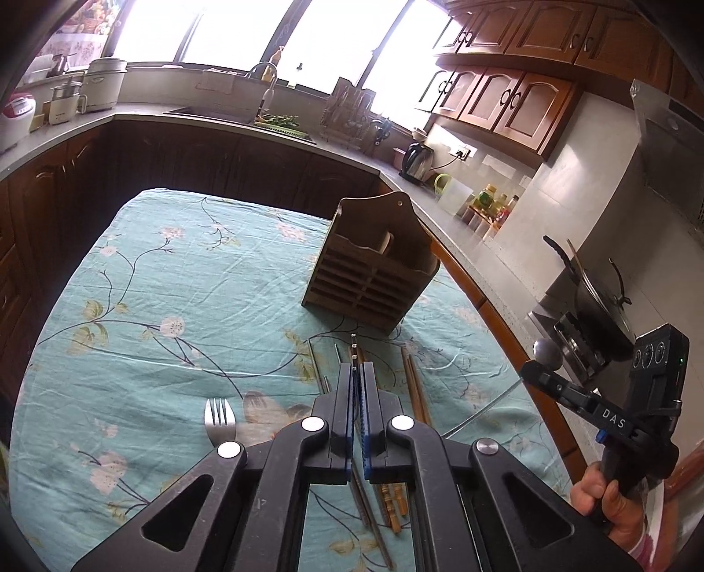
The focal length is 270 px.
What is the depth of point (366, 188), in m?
1.38
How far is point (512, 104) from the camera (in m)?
0.90
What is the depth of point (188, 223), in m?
0.43
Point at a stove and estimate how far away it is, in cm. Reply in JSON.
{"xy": [578, 347], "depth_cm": 64.4}
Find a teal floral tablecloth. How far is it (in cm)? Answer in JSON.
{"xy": [167, 282], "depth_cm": 31.4}
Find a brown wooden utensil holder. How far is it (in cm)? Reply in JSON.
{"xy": [372, 269], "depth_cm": 36.9}
